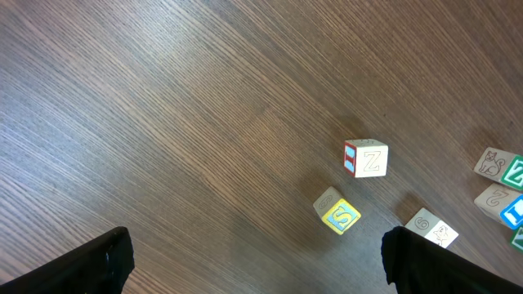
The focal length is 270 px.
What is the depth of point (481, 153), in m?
0.285
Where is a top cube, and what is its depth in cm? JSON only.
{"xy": [500, 163], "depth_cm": 26.3}
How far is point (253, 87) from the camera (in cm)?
25.0
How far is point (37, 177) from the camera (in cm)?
25.3
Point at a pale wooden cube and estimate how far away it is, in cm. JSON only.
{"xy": [365, 156], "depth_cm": 24.2}
